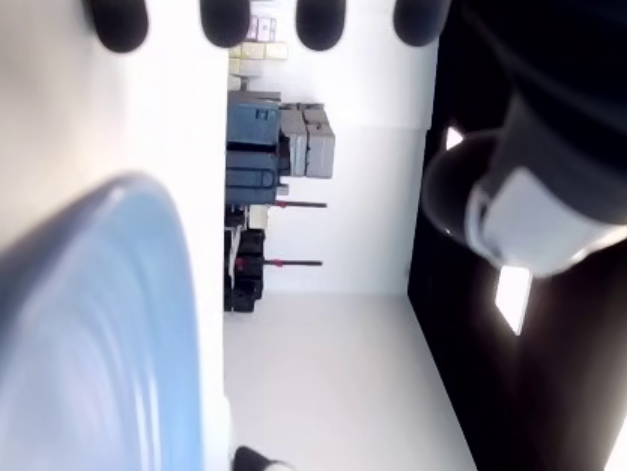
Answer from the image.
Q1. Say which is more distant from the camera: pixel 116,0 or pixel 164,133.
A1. pixel 164,133

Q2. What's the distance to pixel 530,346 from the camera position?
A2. approximately 435.0 centimeters

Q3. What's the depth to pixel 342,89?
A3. approximately 540.9 centimeters

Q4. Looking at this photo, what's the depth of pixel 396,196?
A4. approximately 609.7 centimeters

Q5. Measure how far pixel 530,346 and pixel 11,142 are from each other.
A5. approximately 463.0 centimeters

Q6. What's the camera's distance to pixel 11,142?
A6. approximately 9.7 centimeters

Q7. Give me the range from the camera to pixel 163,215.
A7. approximately 11.5 centimeters

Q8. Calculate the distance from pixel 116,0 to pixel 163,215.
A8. approximately 4.4 centimeters

